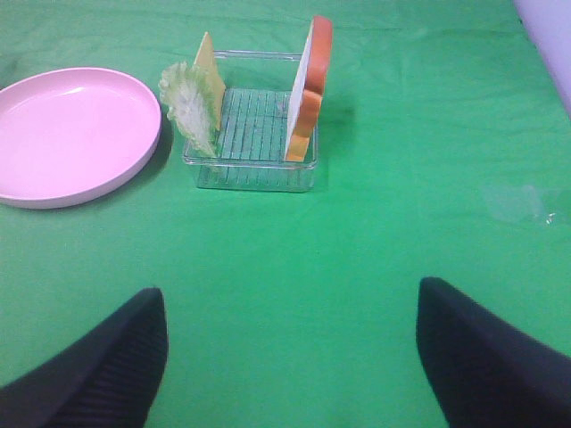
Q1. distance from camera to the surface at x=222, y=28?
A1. 66.9 centimeters

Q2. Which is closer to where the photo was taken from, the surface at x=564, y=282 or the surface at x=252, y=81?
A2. The surface at x=564, y=282

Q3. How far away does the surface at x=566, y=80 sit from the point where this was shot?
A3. 59.8 centimeters

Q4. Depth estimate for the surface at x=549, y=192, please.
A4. 47.6 centimeters

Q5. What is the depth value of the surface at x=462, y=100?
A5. 57.4 centimeters

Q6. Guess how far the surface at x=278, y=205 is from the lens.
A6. 45.4 centimeters

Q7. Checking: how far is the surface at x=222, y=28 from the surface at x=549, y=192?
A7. 48.7 centimeters

